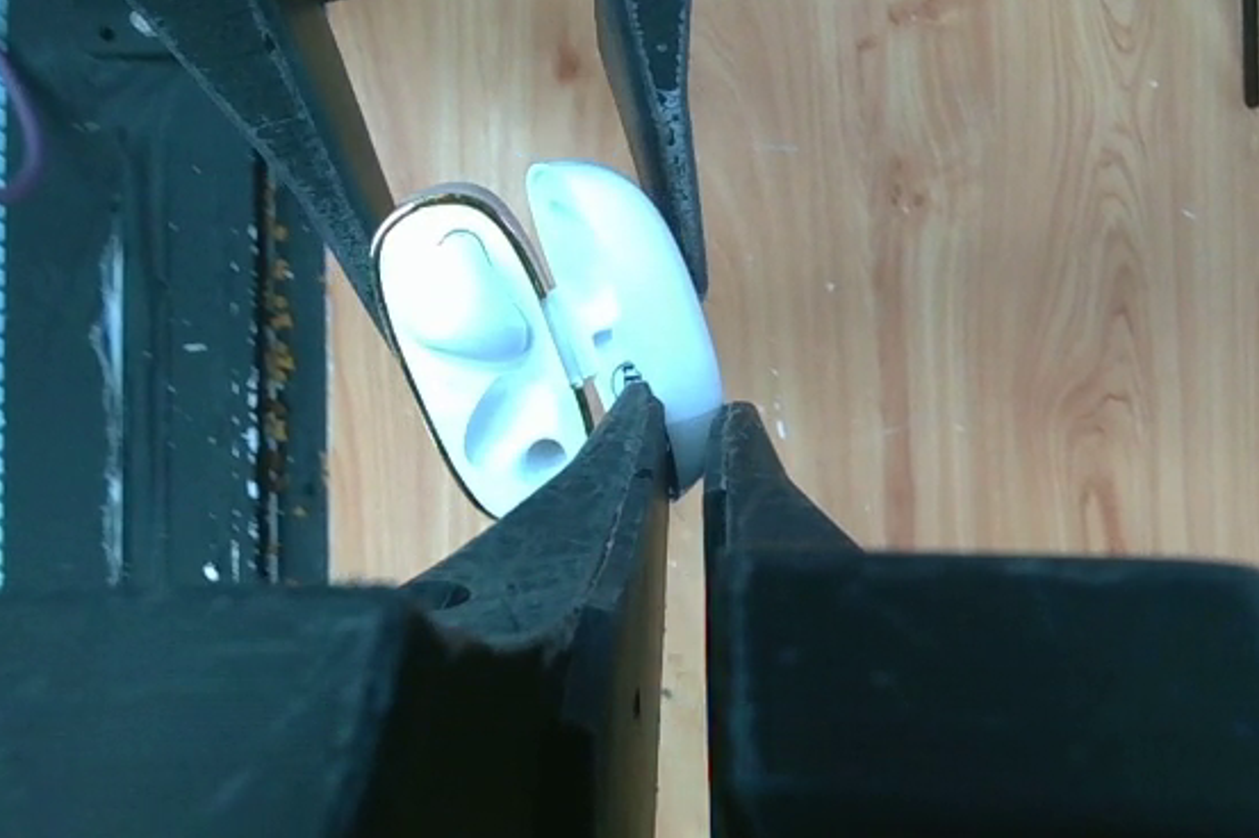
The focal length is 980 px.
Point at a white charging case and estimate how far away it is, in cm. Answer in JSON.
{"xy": [508, 335], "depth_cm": 14.2}
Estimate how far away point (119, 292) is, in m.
0.455
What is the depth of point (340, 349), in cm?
45.6
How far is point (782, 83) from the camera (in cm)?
46.7
